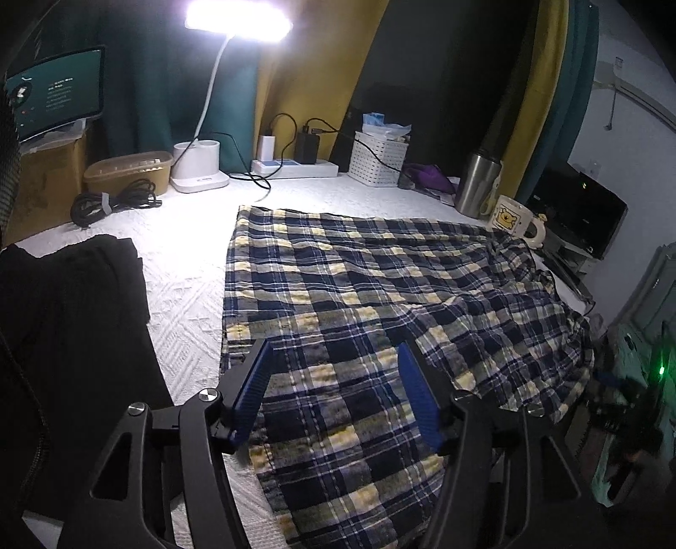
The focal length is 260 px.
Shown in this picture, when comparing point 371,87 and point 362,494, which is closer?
point 362,494

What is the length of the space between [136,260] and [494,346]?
1.182 ft

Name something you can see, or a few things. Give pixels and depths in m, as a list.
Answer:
- white-covered table [186,262]: 0.235 m

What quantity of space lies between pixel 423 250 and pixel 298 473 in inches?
12.31

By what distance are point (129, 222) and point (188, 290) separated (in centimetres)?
17.8

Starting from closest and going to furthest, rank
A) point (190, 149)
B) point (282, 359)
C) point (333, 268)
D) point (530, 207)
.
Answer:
point (282, 359) → point (333, 268) → point (190, 149) → point (530, 207)

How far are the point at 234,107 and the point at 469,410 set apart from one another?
19.78 inches

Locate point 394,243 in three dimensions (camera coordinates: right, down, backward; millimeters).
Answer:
(81, -51, -346)

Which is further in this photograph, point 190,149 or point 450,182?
point 450,182

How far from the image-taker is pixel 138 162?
30.0 cm

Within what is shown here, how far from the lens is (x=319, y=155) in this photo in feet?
1.87

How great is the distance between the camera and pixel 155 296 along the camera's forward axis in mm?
189

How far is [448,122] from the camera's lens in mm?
678

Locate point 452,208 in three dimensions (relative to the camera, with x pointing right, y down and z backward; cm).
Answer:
(28.1, -17.2, -56.4)

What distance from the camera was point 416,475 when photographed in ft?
0.39

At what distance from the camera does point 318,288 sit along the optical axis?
242mm

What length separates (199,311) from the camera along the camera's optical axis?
193 millimetres

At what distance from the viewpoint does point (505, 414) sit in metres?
0.06
